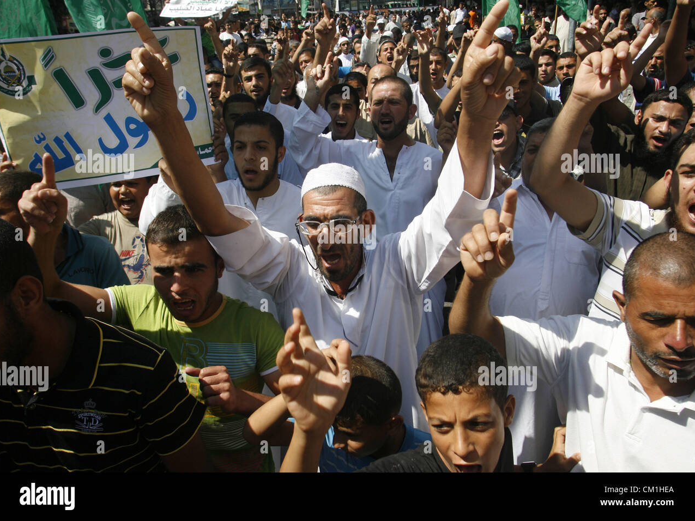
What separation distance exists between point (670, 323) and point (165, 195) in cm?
232

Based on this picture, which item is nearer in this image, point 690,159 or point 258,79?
point 690,159

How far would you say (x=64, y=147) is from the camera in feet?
9.17

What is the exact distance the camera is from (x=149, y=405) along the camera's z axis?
1.59 metres

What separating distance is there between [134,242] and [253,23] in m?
18.4

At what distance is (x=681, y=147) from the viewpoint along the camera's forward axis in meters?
2.37

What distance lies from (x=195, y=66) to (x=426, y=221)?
68.7 inches

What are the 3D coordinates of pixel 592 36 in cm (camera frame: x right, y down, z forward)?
(191, -175, 422)

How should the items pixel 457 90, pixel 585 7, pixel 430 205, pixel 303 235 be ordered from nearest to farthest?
pixel 430 205 → pixel 303 235 → pixel 457 90 → pixel 585 7

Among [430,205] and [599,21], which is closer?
[430,205]

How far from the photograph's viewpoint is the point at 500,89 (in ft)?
6.08

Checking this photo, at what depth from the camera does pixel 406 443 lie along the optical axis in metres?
2.00

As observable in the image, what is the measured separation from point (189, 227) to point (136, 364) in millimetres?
714

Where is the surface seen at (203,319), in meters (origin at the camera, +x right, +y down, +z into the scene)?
(-0.59, 0.24, 2.20)

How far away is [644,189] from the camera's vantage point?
328 centimetres

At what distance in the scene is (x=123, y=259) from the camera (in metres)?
2.92

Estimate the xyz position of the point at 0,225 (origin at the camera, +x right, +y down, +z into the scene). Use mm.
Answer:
(-984, -100, 1537)

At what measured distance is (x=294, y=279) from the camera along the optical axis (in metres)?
2.35

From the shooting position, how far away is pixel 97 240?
8.31 feet

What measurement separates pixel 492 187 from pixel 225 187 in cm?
192

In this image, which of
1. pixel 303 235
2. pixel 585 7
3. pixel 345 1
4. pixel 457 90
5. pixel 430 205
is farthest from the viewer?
pixel 345 1

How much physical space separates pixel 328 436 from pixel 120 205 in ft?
6.26

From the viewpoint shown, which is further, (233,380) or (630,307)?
(233,380)
